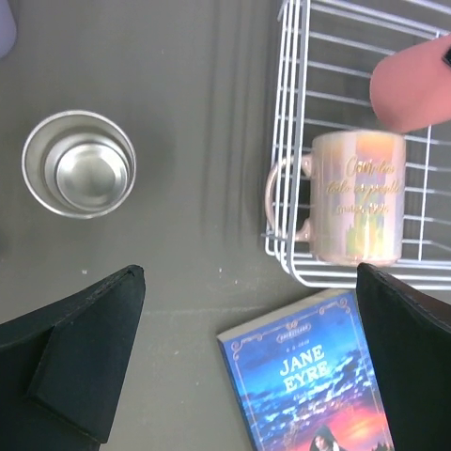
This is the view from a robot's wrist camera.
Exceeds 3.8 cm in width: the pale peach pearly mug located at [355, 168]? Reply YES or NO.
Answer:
YES
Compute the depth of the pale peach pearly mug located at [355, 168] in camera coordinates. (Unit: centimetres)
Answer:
Estimated at 31.1 cm.
